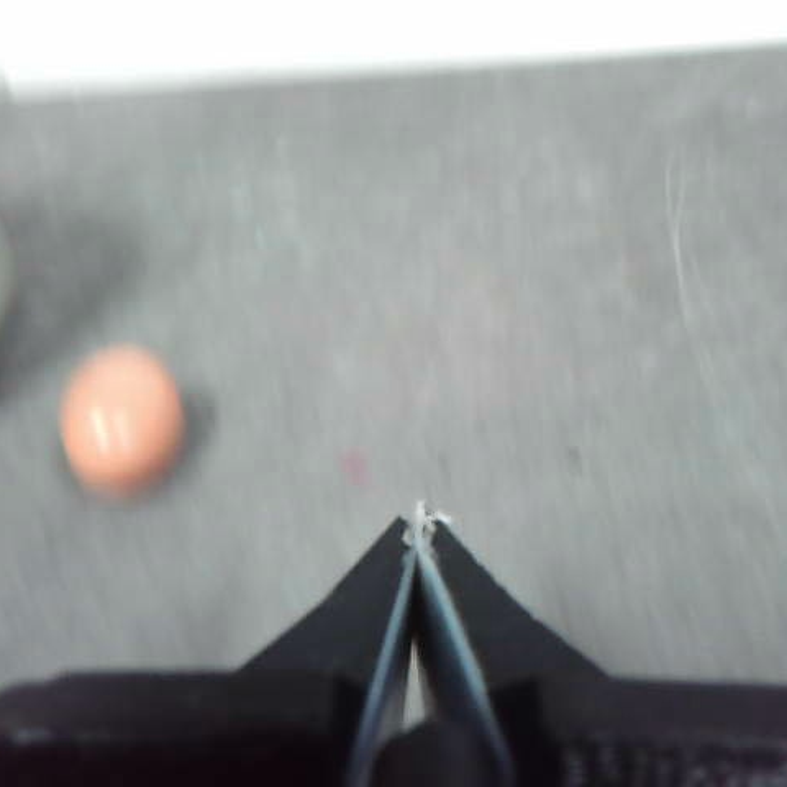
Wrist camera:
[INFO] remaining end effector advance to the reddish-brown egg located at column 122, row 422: 14.0 centimetres
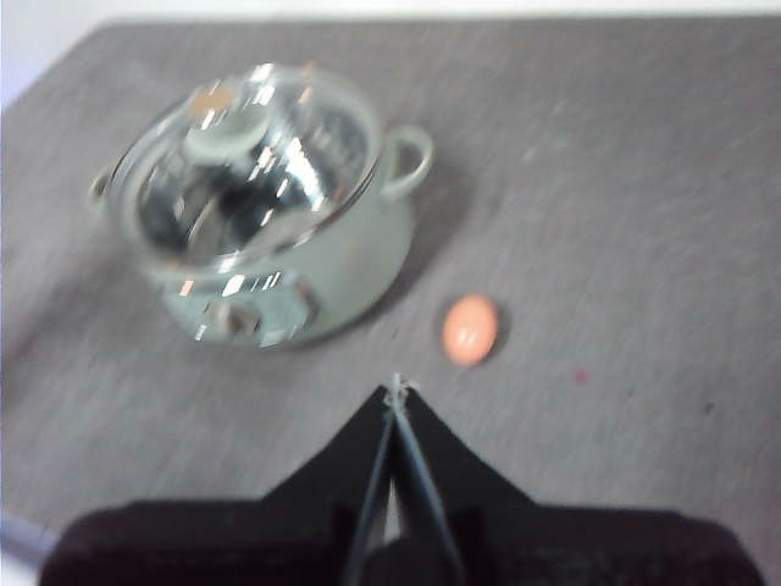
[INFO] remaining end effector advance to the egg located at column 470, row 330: 27.9 centimetres
